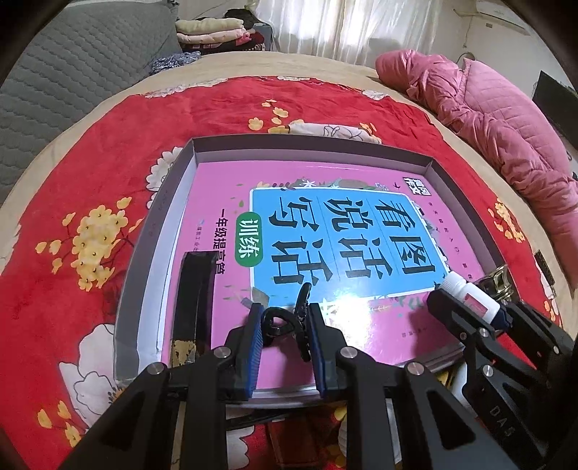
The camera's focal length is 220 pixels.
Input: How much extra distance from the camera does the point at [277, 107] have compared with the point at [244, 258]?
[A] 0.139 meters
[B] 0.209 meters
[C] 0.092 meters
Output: [A] 0.139 meters
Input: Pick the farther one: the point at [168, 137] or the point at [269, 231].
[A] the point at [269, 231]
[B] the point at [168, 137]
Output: [B] the point at [168, 137]
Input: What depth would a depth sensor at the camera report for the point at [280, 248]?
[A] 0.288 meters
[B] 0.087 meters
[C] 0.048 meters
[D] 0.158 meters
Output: [D] 0.158 meters
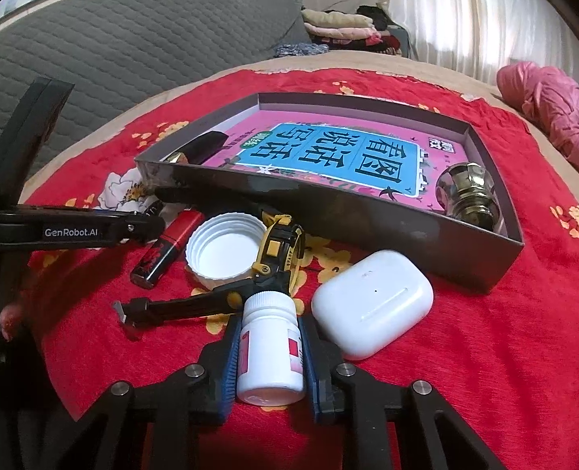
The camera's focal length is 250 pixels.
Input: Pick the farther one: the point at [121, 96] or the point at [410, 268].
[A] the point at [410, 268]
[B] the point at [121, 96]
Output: [B] the point at [121, 96]
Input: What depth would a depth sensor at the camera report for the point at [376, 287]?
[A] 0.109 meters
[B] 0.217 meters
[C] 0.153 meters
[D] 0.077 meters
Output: [A] 0.109 meters
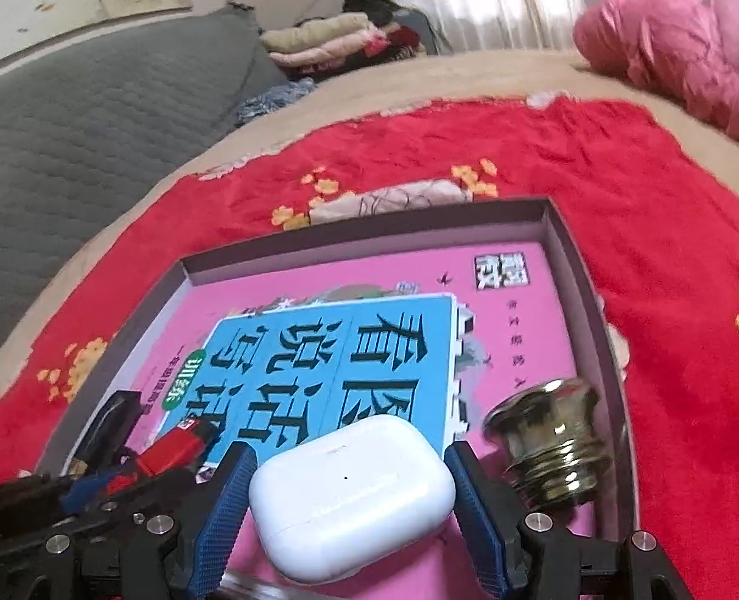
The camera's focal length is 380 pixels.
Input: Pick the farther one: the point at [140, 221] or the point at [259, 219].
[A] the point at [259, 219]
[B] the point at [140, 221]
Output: [B] the point at [140, 221]
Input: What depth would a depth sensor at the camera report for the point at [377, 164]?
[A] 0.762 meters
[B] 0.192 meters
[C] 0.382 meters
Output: [C] 0.382 meters
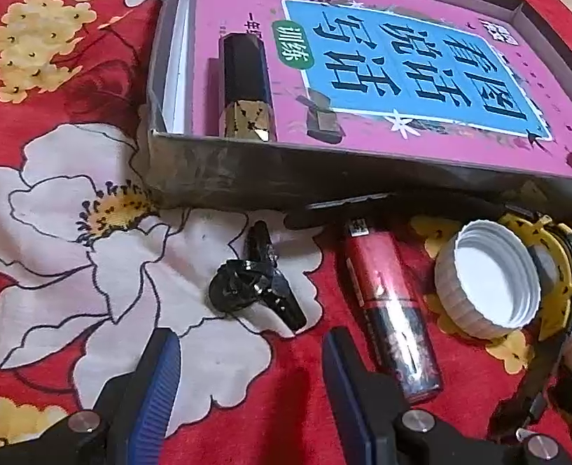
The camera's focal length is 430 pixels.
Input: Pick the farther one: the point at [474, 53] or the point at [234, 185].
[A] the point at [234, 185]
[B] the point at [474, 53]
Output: [B] the point at [474, 53]
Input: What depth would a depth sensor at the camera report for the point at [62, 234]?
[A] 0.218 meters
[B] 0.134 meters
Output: [B] 0.134 meters
